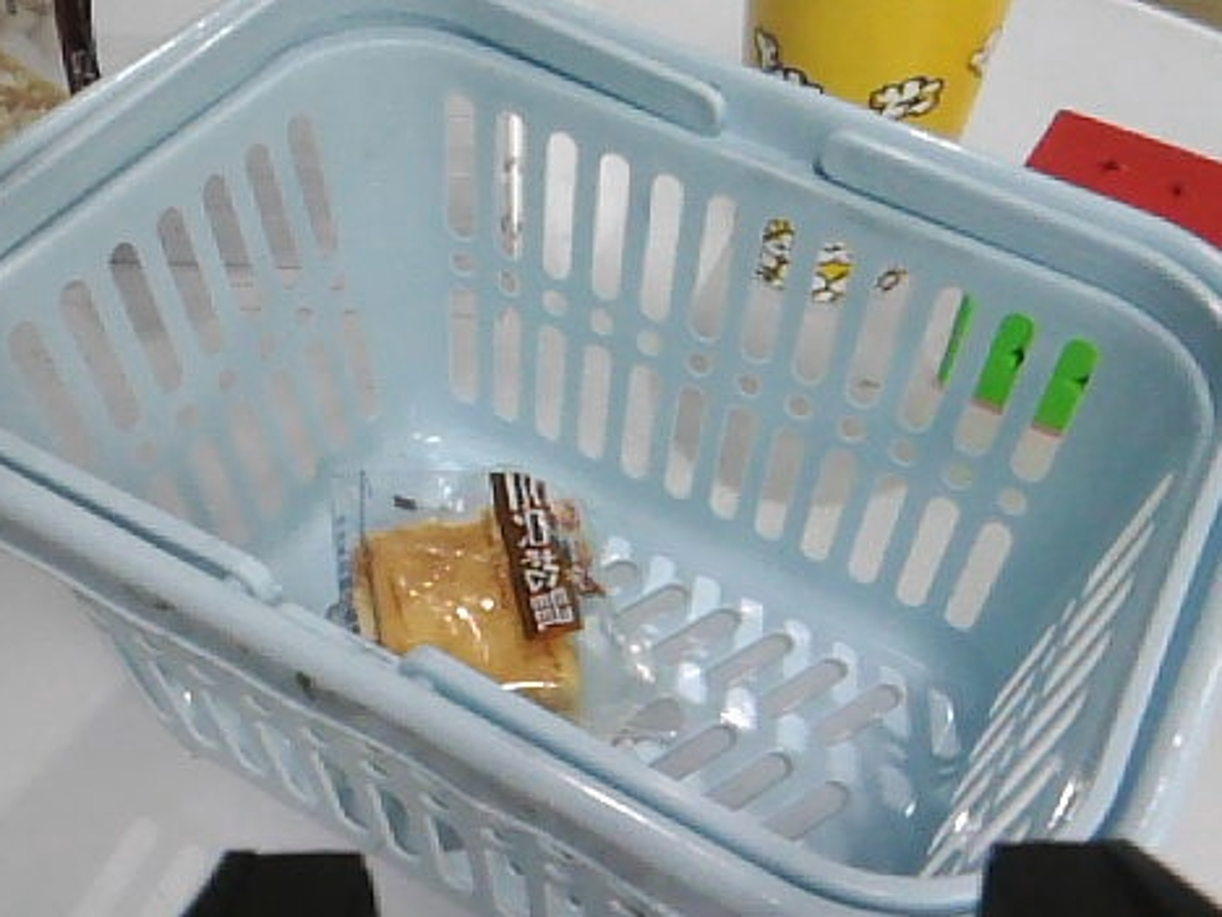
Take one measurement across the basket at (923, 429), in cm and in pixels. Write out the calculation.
True size ≈ 25.6 cm
Edge pixels: (392, 860), (686, 52)
Apparent size = √((686 - 392)² + (860 - 52)²) = 860 px
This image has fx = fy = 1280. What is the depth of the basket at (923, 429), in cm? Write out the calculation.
Distance from the camera = focal length × true size / apparent size = 1280 × 25.6 / 860 = 38.1 cm
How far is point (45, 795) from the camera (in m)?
0.42
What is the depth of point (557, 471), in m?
0.50
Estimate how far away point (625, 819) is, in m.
0.23
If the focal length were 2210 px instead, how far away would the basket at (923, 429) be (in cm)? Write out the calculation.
Distance from the camera = focal length × true size / apparent size = 2210 × 25.6 / 860 = 65.8 cm
